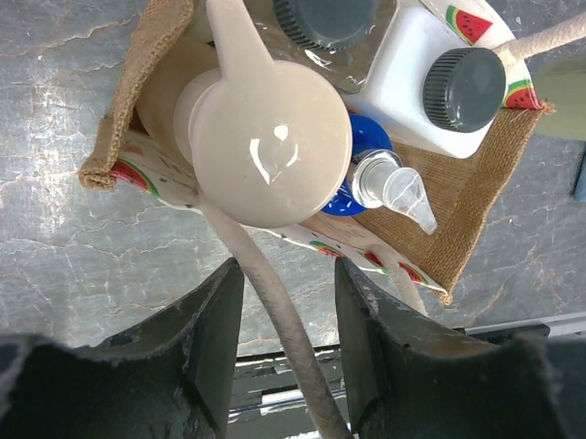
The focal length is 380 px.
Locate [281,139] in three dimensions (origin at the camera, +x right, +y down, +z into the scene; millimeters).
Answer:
(-3, -22, 104)

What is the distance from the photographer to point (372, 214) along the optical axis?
1.001 feet

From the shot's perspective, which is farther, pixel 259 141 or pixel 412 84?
pixel 412 84

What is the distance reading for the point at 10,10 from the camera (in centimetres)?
22.9

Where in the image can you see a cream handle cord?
(295, 338)

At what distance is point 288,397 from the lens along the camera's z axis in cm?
42.5

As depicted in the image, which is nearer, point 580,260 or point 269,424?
point 269,424

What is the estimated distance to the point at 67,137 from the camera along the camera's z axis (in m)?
0.26

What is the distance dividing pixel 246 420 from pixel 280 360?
77 millimetres

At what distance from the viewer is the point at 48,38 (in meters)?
0.24

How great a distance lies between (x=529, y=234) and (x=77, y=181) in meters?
0.52

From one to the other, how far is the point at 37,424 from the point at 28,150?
0.922 ft

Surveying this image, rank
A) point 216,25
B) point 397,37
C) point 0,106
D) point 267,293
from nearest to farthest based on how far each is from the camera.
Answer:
point 216,25 → point 267,293 → point 397,37 → point 0,106

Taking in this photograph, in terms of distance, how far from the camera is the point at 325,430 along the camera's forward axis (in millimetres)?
107

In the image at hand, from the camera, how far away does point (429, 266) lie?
0.780 feet

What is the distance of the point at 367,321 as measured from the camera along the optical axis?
8.5 centimetres

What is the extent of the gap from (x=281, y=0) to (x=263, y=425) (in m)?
0.43

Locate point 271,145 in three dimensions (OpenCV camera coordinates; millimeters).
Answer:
(-6, -20, 103)
